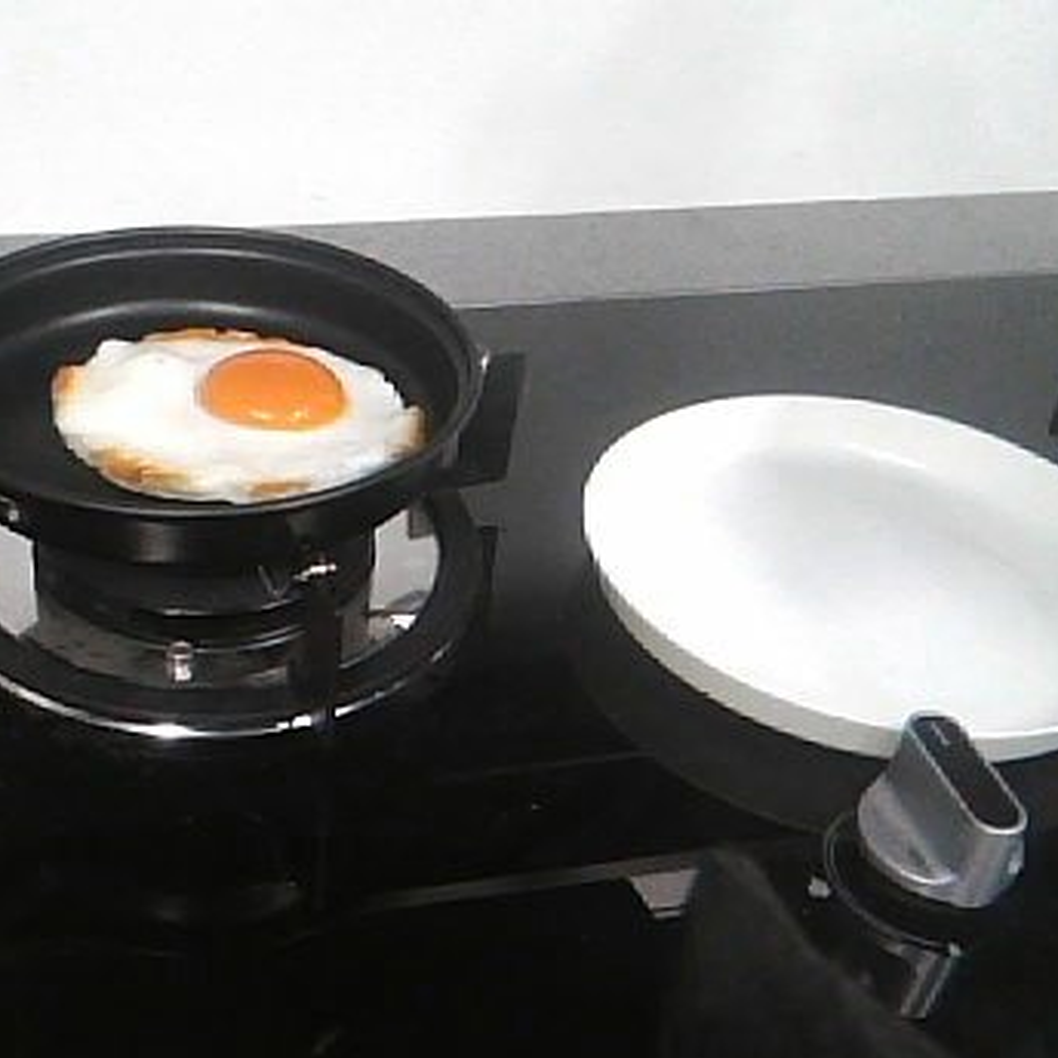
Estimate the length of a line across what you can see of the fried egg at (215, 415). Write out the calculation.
True span ≈ 10.6 cm
Edges: (56, 415), (422, 415)
Span in pixels = 422 − 56 = 366 px
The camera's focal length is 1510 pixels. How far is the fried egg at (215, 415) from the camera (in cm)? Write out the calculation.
Distance = focal length × true span ÷ span in pixels = 1510 × 10.6 ÷ 366 = 43.7 cm
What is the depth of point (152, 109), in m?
0.673
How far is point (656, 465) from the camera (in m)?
0.531
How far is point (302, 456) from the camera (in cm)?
42.2
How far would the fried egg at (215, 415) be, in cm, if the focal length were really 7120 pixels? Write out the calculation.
Distance = focal length × true span ÷ span in pixels = 7120 × 10.6 ÷ 366 = 206.2 cm
